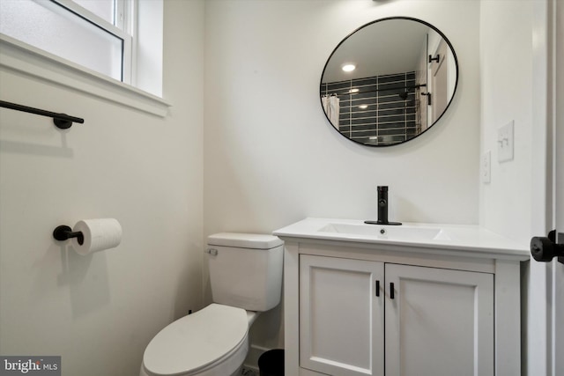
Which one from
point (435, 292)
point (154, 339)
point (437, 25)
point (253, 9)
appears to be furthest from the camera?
point (253, 9)

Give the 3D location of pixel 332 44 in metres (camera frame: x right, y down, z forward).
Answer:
(0.29, -0.82, 1.49)

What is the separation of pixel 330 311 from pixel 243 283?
545mm

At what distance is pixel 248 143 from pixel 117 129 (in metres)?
0.72

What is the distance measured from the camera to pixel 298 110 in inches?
61.3

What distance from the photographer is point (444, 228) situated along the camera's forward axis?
1174mm

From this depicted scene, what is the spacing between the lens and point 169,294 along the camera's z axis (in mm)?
1489

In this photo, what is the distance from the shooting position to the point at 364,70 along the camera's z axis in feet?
4.65

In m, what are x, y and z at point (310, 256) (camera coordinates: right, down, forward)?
(0.12, 0.28, 1.06)

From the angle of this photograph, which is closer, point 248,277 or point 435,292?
point 435,292

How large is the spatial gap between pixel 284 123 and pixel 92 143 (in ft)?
3.18

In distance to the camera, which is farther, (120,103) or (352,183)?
(352,183)

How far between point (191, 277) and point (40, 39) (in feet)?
4.56

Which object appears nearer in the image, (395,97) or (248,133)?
(395,97)

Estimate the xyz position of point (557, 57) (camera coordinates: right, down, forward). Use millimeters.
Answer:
(577, -273, 545)

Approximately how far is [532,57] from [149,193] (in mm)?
1544

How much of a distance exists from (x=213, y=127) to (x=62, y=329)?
1281mm

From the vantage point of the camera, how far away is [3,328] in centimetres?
82

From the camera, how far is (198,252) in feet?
5.71

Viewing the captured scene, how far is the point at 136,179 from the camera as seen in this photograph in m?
1.29

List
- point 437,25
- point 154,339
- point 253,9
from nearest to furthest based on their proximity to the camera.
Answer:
point 154,339 < point 437,25 < point 253,9

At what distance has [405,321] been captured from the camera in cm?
93

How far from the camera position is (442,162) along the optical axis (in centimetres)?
128
